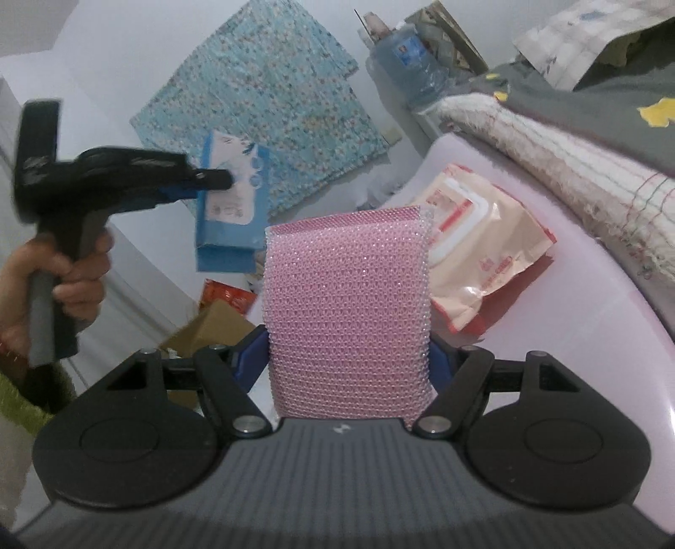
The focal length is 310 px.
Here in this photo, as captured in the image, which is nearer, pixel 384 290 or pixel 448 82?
pixel 384 290

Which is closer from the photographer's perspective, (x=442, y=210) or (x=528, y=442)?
(x=528, y=442)

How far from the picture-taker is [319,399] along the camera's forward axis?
120 millimetres

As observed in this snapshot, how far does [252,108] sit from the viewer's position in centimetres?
153.0

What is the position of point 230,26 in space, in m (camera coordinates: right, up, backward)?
(-0.643, 1.392, -1.297)

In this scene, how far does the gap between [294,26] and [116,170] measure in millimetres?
1713

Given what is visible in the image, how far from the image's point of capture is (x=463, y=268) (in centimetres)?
24.2

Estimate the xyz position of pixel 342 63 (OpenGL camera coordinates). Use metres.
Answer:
(-0.003, 1.123, -1.426)

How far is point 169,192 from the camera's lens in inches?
8.77

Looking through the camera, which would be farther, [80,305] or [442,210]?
[442,210]

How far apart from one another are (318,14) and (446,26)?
687mm

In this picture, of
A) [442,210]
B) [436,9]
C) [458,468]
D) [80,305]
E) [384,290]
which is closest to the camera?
[458,468]

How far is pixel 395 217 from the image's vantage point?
0.380ft

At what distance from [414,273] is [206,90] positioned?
189.4 centimetres

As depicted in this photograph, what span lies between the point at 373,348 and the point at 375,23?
178.4cm

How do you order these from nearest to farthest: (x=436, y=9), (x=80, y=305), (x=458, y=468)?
(x=458, y=468) → (x=80, y=305) → (x=436, y=9)

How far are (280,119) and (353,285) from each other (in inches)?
67.30

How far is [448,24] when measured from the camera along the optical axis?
1202 mm

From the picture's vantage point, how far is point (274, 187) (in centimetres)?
174.3

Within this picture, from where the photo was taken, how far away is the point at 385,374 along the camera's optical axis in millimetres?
114

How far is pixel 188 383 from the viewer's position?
0.271 ft

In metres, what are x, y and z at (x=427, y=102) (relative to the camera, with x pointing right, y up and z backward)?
(0.407, 0.822, -1.335)

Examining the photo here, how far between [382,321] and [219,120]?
1.833 m
